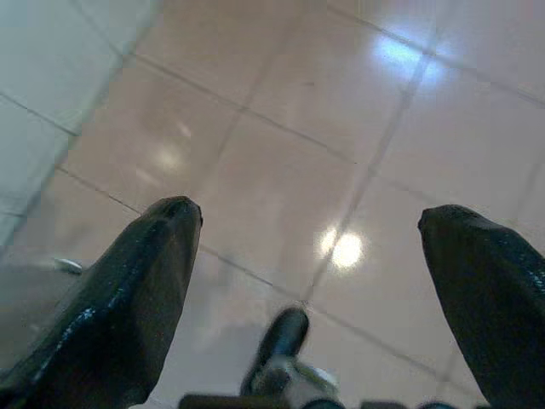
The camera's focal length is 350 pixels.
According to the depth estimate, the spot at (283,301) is 0.645 m from the camera.
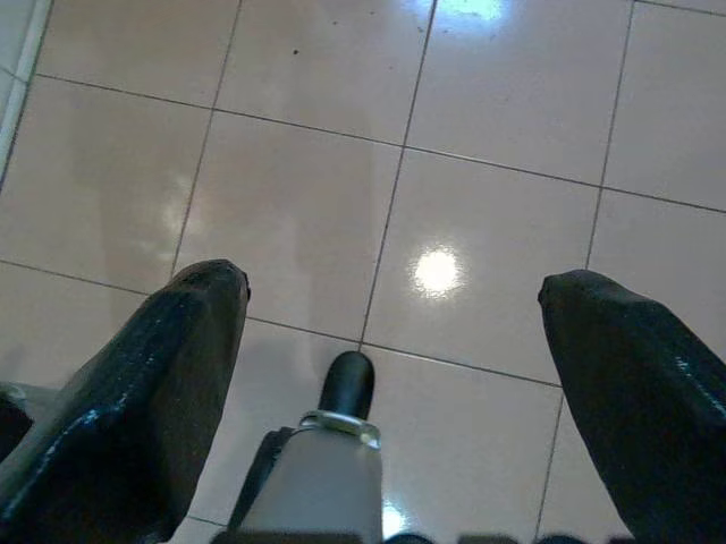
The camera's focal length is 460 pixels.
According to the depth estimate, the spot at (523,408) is 0.628 m from the camera.
